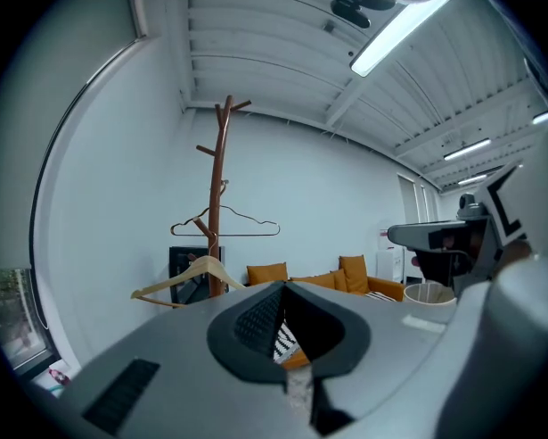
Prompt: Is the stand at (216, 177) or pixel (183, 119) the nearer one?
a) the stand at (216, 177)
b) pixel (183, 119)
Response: a

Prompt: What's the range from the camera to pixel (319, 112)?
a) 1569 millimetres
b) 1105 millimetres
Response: a

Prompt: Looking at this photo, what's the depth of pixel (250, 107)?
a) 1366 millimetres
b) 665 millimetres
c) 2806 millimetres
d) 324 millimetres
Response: a

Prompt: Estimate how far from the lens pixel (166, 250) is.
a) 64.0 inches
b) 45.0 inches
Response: b

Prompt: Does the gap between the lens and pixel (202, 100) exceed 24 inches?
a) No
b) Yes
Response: b

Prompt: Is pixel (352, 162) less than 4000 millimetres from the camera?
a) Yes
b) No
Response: a

